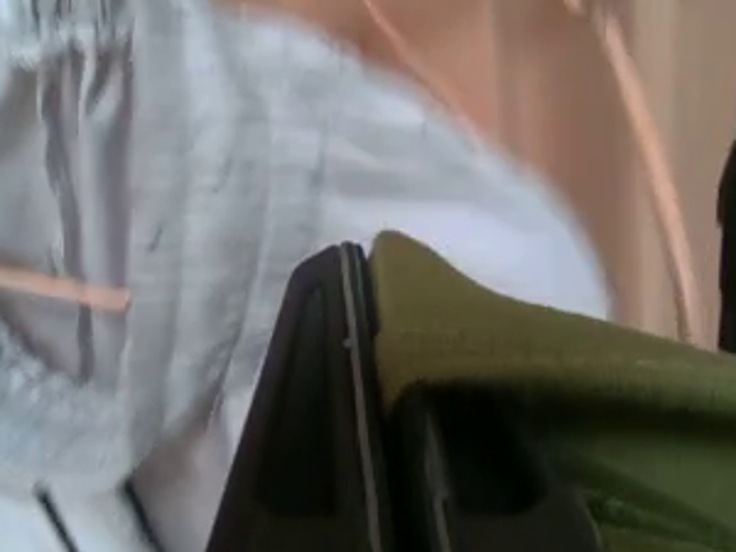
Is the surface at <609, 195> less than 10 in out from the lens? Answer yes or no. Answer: no
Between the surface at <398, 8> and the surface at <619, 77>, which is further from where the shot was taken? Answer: surface at <619, 77>
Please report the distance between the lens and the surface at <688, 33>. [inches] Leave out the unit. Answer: 26
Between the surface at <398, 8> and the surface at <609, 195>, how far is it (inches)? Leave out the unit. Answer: 10
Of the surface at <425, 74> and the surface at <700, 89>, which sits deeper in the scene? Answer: surface at <700, 89>
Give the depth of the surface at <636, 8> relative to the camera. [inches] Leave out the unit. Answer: 25
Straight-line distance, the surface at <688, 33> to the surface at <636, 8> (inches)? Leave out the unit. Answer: 2
